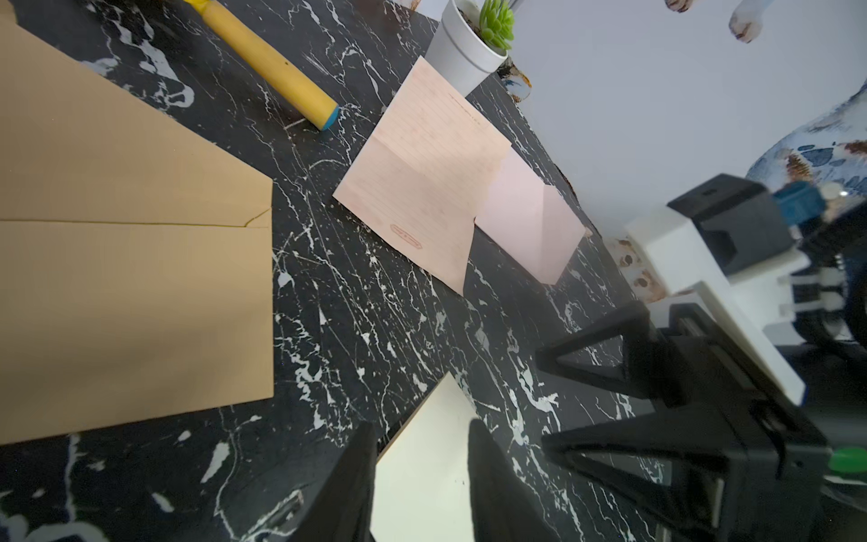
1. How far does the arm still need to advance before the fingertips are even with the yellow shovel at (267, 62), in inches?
7.9 inches
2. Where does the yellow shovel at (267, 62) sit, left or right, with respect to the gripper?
Left
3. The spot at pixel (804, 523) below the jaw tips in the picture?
Yes
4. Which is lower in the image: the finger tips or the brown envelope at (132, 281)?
The finger tips
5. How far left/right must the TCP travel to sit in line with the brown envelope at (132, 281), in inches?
Left 5.6 inches
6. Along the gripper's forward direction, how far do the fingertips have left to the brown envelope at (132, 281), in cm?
6.5 centimetres
